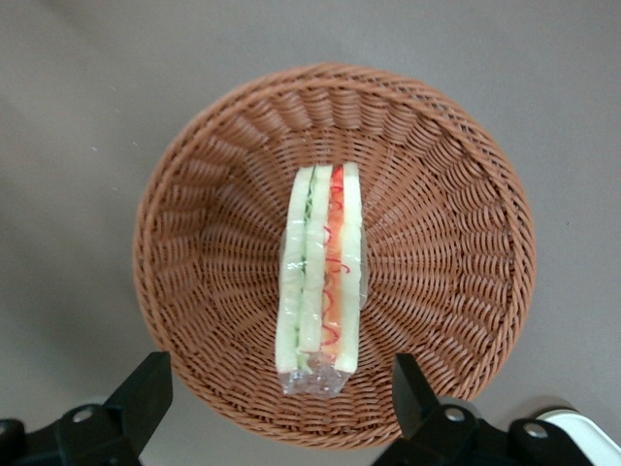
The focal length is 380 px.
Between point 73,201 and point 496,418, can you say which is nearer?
point 73,201

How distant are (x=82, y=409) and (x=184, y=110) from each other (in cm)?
26.0

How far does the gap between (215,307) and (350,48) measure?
24.4 centimetres

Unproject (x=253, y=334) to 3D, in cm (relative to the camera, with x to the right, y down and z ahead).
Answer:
(-5.3, 8.6, 33.5)

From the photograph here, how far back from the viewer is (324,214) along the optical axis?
24.9cm

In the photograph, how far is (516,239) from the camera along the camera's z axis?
0.845ft

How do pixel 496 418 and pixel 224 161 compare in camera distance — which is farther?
pixel 496 418

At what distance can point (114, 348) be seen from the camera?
360 mm

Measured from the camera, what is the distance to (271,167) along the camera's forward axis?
0.30m

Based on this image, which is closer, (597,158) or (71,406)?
(597,158)

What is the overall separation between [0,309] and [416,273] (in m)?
0.39

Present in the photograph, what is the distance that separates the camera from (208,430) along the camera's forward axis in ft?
1.23

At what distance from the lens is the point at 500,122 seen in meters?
0.30

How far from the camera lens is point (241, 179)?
0.31 meters

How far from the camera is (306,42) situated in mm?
296

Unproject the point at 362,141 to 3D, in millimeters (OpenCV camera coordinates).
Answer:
(39, -76, 296)

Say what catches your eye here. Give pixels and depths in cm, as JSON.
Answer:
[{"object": "sandwich", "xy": [320, 274], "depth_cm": 22.7}, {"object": "basket", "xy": [446, 204], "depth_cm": 30.2}]

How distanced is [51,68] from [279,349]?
299 mm
